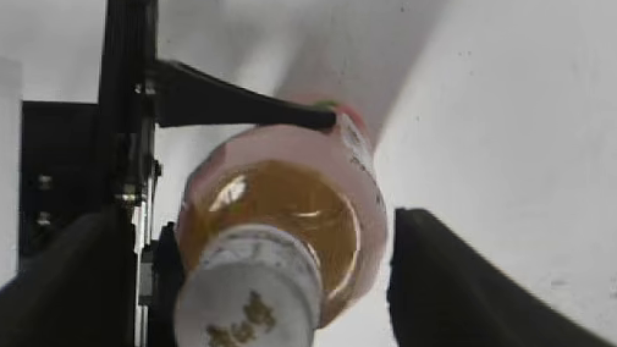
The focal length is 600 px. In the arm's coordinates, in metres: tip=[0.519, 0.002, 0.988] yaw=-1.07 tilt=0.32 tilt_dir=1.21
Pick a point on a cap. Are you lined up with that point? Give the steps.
Cap: pixel (248, 306)
Where the gripper would land: (256, 254)
Offset right in the image: about 0.000 m
Offset up in the image: about -0.009 m
Image right, in the arm's axes = (cos(yaw), sin(yaw)) = (cos(-1.07), sin(-1.07)) = (0.480, -0.877)
Image up, in the arm's axes = (-sin(yaw), cos(yaw)) = (0.877, 0.480)
Move = offset right * image right + offset up * image up = 0.000 * (0.480, -0.877) + (-0.009) * (0.877, 0.480) = (-0.008, -0.004) m
New position = tip + move = (0.519, 0.002) + (-0.008, -0.004) = (0.511, -0.002) m
Length of the move = sqrt((-0.008)^2 + (-0.004)^2) = 0.009 m
Lined up (within 0.02 m)? 0.009 < 0.02, so yes
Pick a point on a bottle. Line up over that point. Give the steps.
Bottle: pixel (308, 247)
Where the gripper would land: (256, 254)
Offset right in the image: about 0.009 m
Offset up in the image: about -0.005 m
Image right, in the arm's axes = (cos(yaw), sin(yaw)) = (cos(-1.07), sin(-1.07)) = (0.480, -0.877)
Image up, in the arm's axes = (-sin(yaw), cos(yaw)) = (0.877, 0.480)
Move = offset right * image right + offset up * image up = 0.009 * (0.480, -0.877) + (-0.005) * (0.877, 0.480) = (0.000, -0.010) m
New position = tip + move = (0.519, 0.002) + (0.000, -0.010) = (0.519, -0.008) m
Length of the move = sqrt(0.000^2 + (-0.010)^2) = 0.010 m
Lined up before the move (within 0.02 m)? 0.010 < 0.02, so yes
